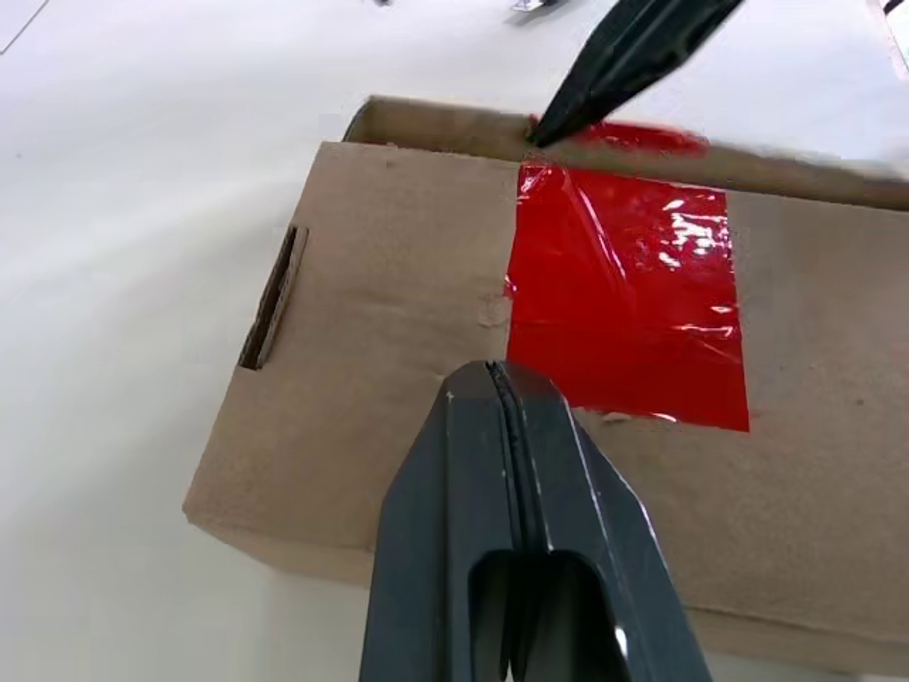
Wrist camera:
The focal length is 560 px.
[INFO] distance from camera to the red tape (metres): 0.110
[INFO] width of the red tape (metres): 0.047
